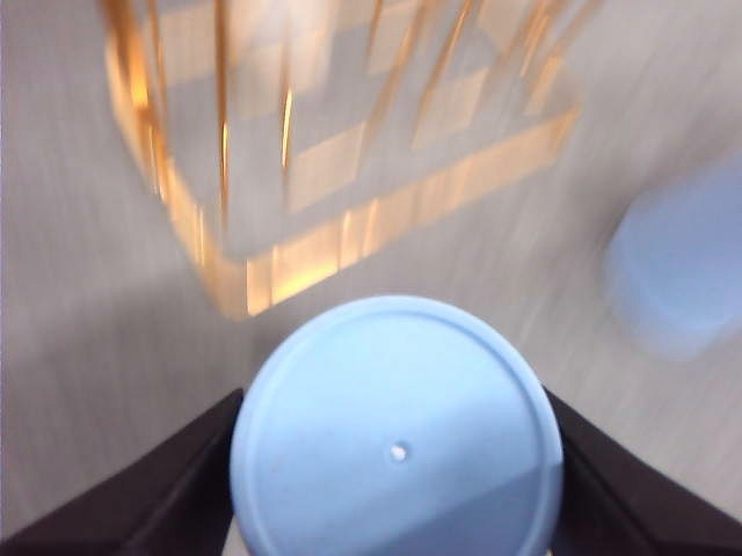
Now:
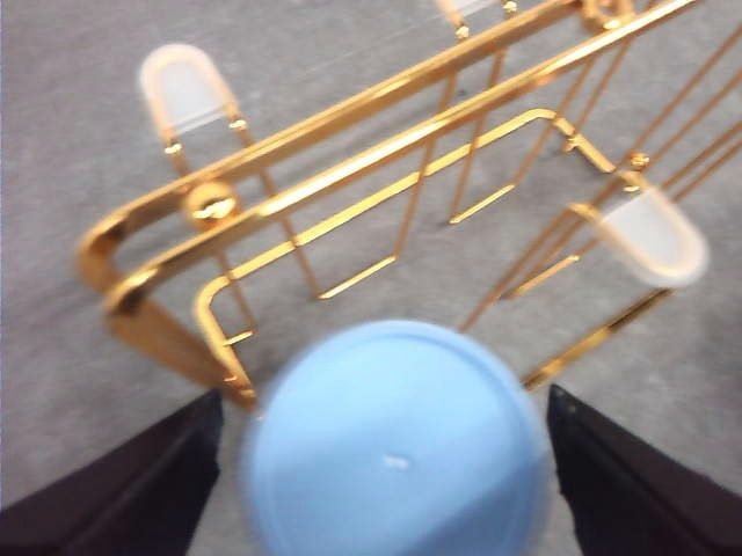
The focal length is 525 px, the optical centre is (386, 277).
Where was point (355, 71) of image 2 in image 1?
out of view
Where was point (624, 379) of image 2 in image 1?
[498, 229]
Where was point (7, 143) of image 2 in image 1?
out of view
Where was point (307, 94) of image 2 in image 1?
out of view
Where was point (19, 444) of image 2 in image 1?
out of view
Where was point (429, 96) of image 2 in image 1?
out of view
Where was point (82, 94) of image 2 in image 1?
out of view
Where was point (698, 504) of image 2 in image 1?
on the gripper
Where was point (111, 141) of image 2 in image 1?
out of view
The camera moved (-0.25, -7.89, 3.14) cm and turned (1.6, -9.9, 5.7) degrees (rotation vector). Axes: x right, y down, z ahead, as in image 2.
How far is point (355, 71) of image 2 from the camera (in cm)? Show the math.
In image 1: out of view, so can't triangulate
Estimated depth ~ 32.8 cm
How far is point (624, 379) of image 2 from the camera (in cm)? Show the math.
In image 1: (498, 229)
Lens distortion: small
With the camera's turn undone = (498, 229) rotated by (-1.6, 9.9, -5.7) degrees = (592, 225)
Shift in y = 225 - 379 = -154 px
Pixels from centre = 225 - 277 = -52 px
Depth = (focal length * move down - pixels from centre * move ahead) / shift = (525 * (-7.89) - (-52) * 3.14) / (-154) = (-4142.25 - (-163.28)) / (-154) = -3978.97 / (-154) = 25.8 cm
